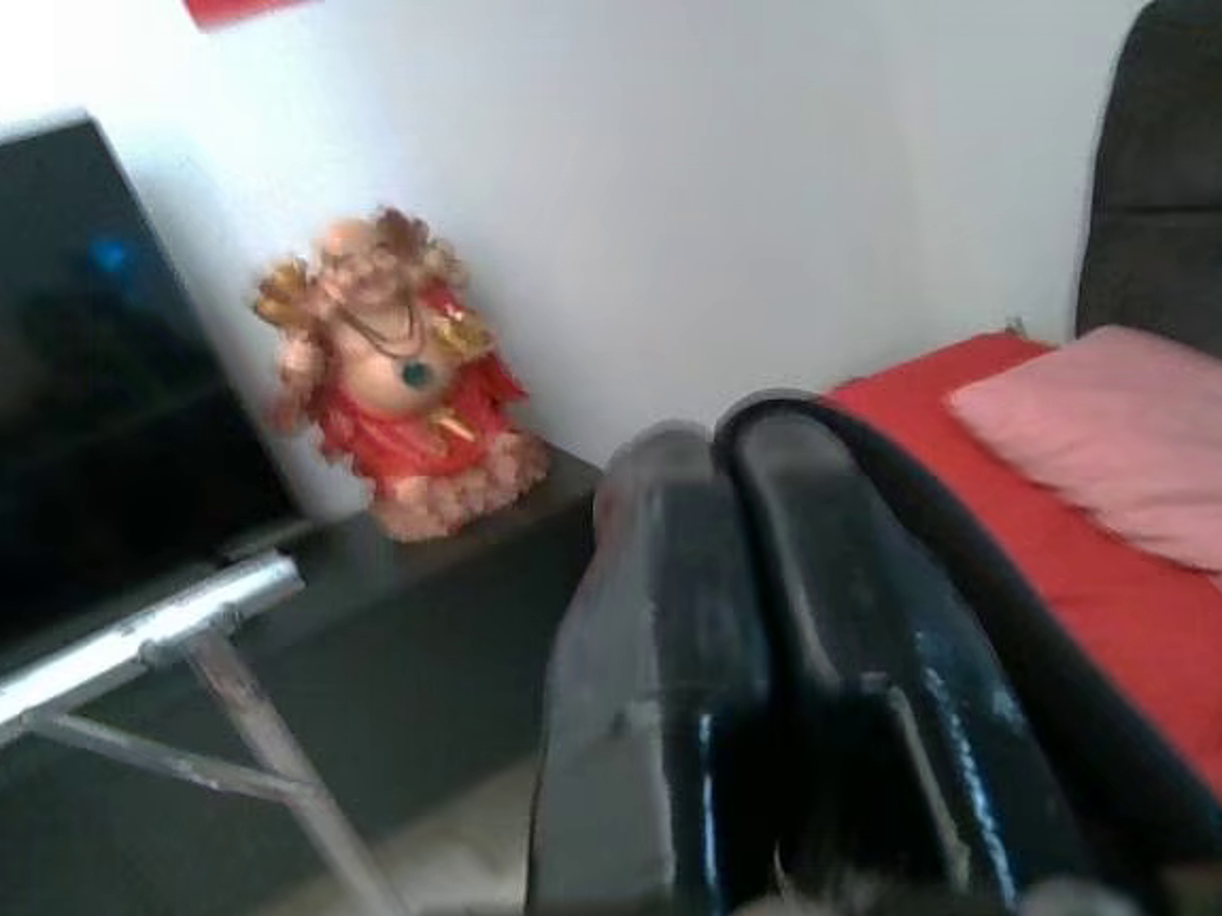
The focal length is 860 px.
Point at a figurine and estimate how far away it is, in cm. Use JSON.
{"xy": [389, 362], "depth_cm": 104.0}
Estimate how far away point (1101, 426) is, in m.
0.882
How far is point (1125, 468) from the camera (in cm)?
83.7
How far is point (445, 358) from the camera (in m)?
1.070
